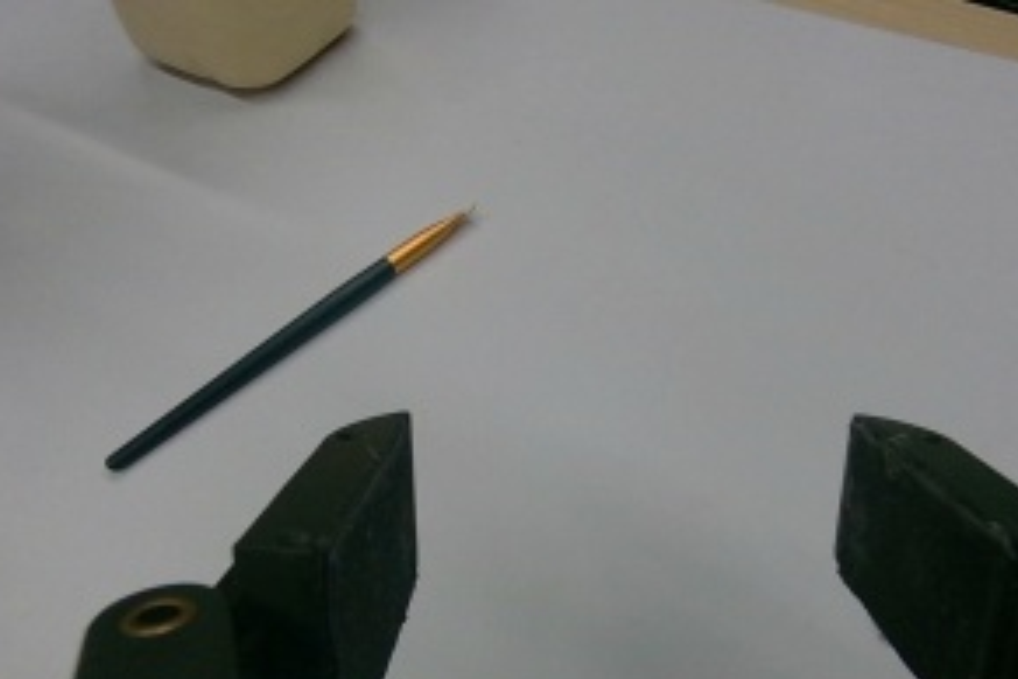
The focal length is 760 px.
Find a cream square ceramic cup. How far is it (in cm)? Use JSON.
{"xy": [236, 43], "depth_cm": 30.1}
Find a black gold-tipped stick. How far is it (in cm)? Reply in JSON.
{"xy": [344, 299], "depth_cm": 25.7}
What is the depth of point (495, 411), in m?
0.235
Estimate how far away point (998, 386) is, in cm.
23.9
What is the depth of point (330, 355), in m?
0.249
